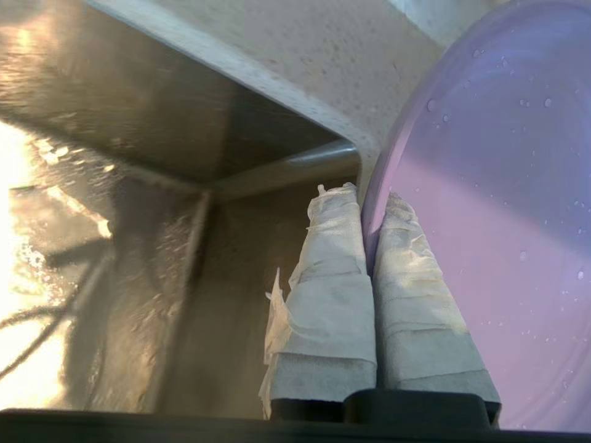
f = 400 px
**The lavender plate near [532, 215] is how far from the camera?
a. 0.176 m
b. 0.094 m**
a.

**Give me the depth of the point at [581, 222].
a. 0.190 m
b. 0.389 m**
a.

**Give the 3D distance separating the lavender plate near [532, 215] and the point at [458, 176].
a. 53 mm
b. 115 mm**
a.

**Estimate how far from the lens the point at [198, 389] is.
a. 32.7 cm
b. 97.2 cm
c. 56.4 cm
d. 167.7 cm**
a.

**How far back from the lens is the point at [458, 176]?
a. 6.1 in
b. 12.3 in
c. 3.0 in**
a.

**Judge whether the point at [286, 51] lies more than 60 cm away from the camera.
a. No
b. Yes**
a.

